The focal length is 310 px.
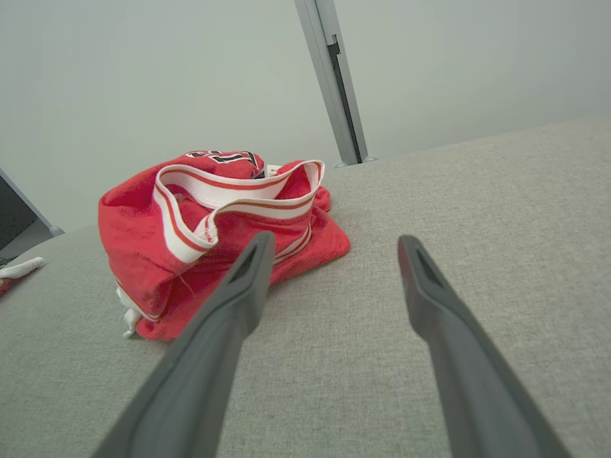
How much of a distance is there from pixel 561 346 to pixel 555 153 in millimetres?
233

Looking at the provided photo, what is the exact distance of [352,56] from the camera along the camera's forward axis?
58.2 cm

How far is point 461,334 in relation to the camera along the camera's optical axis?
6.7 cm

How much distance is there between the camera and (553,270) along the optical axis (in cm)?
18.6

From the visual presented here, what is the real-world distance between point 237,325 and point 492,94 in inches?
26.65

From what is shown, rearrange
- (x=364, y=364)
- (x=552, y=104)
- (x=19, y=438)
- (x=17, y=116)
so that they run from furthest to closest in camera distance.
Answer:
(x=17, y=116)
(x=552, y=104)
(x=19, y=438)
(x=364, y=364)

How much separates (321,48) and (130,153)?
550mm

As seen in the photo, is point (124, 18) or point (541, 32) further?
point (124, 18)

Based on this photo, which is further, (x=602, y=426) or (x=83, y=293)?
(x=83, y=293)

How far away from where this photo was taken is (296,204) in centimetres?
22.8

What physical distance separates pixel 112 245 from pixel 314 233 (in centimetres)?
14.0

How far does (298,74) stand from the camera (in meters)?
0.625

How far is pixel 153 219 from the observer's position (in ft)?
0.696

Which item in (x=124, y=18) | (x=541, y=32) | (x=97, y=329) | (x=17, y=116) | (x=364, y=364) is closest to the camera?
(x=364, y=364)

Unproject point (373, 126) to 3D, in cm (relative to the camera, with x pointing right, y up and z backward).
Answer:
(14.6, 22.1, -65.5)

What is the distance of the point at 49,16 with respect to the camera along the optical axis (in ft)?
2.155

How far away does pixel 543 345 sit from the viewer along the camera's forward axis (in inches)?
6.13

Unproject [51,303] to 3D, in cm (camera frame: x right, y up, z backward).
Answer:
(-28.6, -8.4, -37.3)

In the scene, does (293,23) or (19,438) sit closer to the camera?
(19,438)

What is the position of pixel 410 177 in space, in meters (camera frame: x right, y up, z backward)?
(0.118, 0.059, -0.338)

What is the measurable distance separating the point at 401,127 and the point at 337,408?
596mm

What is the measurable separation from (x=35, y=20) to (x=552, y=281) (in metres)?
0.988

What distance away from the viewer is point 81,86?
29.13 inches
